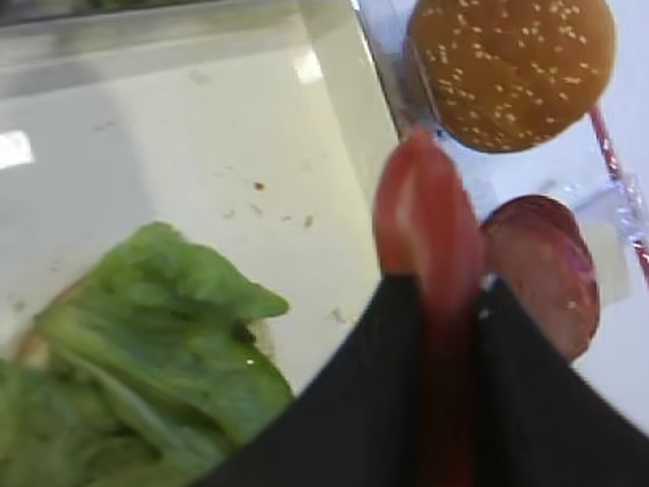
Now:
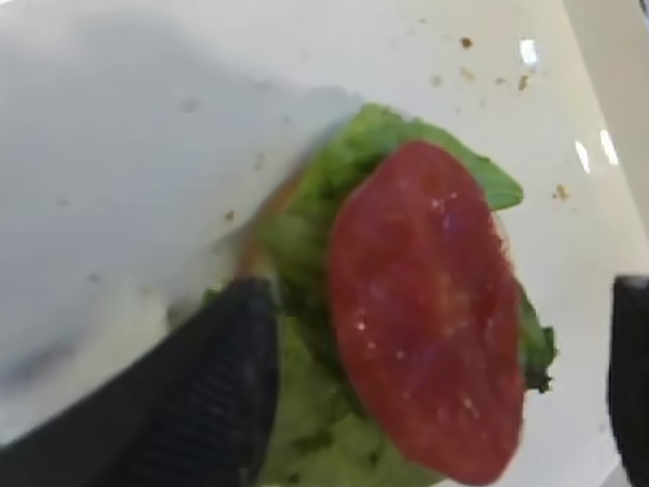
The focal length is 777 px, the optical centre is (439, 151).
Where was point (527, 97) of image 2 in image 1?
[311, 233]
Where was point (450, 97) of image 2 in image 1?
[243, 228]
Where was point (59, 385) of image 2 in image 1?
out of view
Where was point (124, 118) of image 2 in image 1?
out of view
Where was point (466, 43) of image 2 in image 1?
[259, 187]
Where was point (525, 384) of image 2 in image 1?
hidden
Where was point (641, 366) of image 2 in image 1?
on the gripper
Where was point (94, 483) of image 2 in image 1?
on the gripper
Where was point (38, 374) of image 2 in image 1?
out of view
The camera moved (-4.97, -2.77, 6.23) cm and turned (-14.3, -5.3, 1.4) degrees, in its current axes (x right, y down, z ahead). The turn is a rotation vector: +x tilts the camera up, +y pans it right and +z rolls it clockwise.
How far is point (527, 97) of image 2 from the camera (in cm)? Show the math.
Match in image 1: (311, 233)
Lens distortion: small
Corrected for the turn = (311, 233) rotated by (14.3, 5.3, -1.4) degrees = (384, 40)
Disparity in x = 384 − 527 = -143 px
Pixels from centre = 384 − 439 = -55 px
Depth = (focal length × move right − pixels from centre × move ahead) ÷ disparity = (777 × (-4.97) − (-55) × 6.23) ÷ (-143) = (-3861.69 − (-342.65)) ÷ (-143) = -3519.04 ÷ (-143) = 24.6 cm
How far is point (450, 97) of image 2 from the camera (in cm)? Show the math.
Match in image 1: (243, 228)
Lens distortion: small
Corrected for the turn = (243, 228) rotated by (14.3, 5.3, -1.4) degrees = (317, 37)
Disparity in x = 317 − 450 = -133 px
Pixels from centre = 317 − 439 = -122 px
Depth = (focal length × move right − pixels from centre × move ahead) ÷ disparity = (777 × (-4.97) − (-122) × 6.23) ÷ (-133) = (-3861.69 − (-760.06)) ÷ (-133) = -3101.63 ÷ (-133) = 23.3 cm
